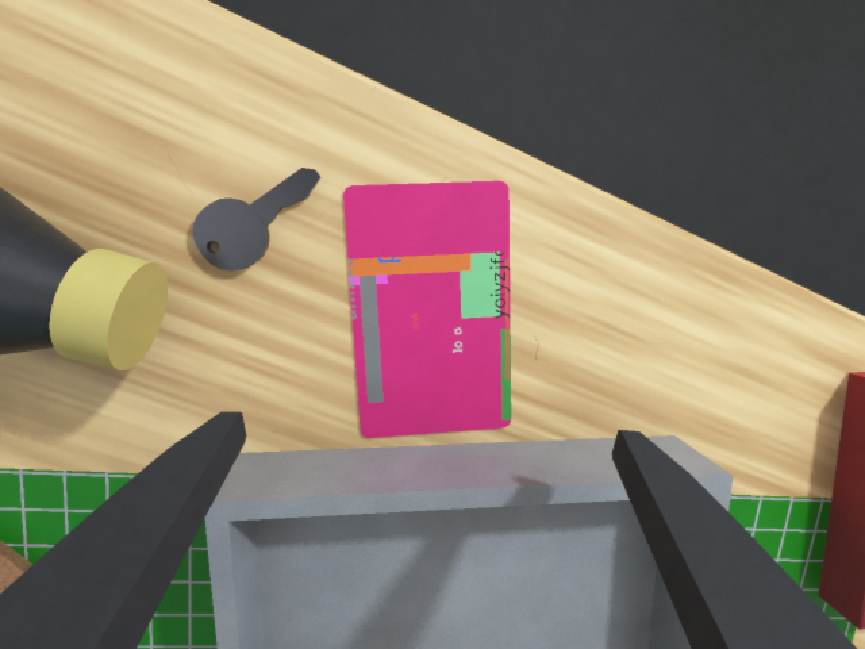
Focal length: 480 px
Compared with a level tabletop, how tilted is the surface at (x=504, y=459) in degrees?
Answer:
approximately 90°
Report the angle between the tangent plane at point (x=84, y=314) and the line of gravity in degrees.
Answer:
approximately 84°
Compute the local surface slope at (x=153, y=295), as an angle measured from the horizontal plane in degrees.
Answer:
approximately 90°
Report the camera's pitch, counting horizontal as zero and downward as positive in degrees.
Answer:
approximately 78°
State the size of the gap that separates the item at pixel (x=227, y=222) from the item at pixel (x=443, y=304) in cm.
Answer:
approximately 0.8 cm
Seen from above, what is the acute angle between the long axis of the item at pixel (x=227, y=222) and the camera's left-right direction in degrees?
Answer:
approximately 43°
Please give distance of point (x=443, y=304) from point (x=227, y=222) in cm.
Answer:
approximately 7.3 cm
